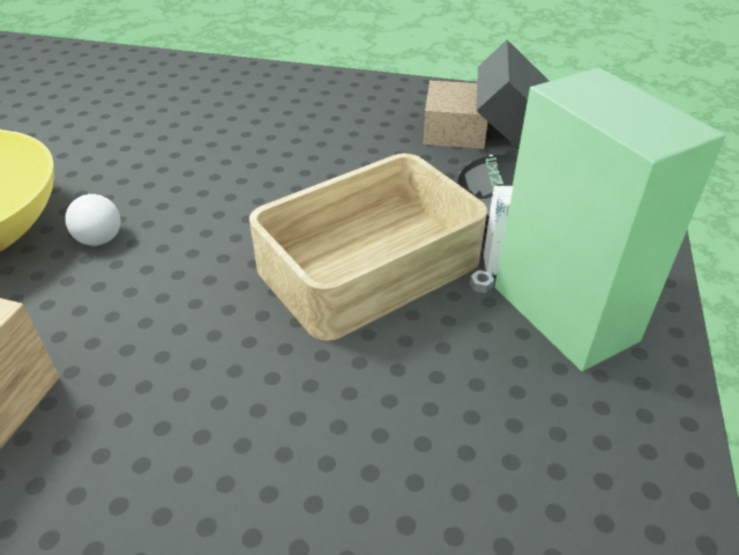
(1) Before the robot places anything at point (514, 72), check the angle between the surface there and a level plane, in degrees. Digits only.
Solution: 38
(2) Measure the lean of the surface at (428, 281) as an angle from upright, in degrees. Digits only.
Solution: 0
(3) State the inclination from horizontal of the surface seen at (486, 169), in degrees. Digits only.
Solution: 60
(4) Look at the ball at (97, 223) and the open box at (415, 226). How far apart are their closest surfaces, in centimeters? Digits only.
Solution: 12.4
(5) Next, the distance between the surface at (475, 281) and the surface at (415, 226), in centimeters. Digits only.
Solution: 8.7
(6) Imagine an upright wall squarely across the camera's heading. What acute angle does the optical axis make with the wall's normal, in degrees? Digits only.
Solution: 42
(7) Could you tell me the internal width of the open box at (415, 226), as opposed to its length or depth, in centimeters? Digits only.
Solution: 10.2
